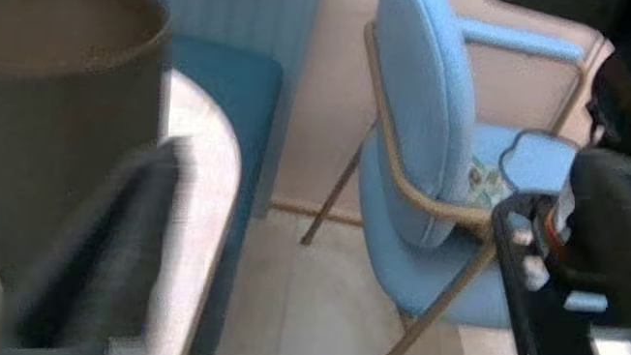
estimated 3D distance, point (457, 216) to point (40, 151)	61.7 cm
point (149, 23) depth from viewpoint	22.4 cm
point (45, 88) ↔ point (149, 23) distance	6.2 cm
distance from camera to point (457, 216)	74.7 cm
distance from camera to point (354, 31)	126.1 cm
